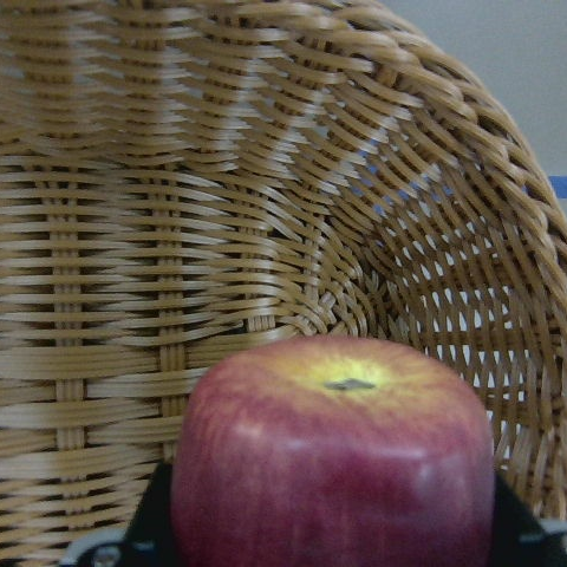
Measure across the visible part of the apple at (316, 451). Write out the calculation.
Physical size ~ 8.5 cm
Opposite edges: (177, 451), (491, 451)
Size in pixels = 491 - 177 = 314 px
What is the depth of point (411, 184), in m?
0.186
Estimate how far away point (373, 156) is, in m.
0.184
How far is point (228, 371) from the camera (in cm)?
15.8
